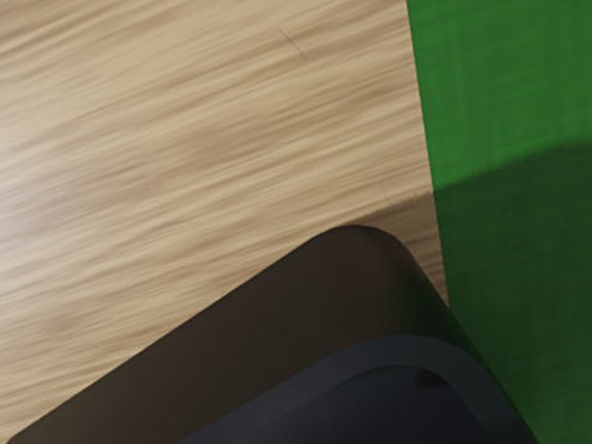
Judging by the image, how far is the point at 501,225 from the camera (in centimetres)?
11.6

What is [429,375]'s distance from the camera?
13.1 cm

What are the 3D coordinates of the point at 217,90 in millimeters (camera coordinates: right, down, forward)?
(-18, -29, 100)

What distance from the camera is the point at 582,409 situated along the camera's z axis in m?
0.143

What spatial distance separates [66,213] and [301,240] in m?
0.060

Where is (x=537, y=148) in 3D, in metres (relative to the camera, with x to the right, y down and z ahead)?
(0.057, -0.017, 0.109)

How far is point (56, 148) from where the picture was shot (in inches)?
4.05

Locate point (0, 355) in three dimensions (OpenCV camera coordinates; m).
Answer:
(-0.087, 0.039, 0.124)

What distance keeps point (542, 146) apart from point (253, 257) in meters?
0.075

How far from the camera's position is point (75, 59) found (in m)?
0.096

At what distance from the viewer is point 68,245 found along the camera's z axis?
0.112 metres

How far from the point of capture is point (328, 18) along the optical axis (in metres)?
0.096

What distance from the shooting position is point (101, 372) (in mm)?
129

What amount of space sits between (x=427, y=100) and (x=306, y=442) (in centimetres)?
10.8

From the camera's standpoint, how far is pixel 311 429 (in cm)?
13.7
